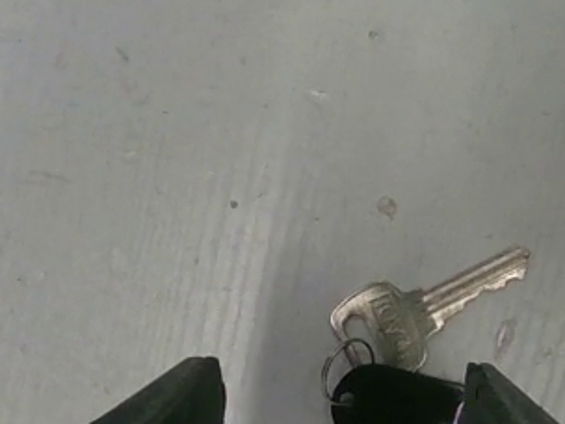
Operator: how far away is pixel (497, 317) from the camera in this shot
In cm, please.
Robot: 20.0 centimetres.
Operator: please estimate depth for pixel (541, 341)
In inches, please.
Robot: 7.8 inches.
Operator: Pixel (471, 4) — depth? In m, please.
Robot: 0.205 metres.
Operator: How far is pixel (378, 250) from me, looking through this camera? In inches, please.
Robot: 8.1 inches.
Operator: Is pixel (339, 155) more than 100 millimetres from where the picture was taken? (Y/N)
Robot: Y.
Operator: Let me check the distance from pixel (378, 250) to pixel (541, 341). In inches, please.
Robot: 1.9 inches.
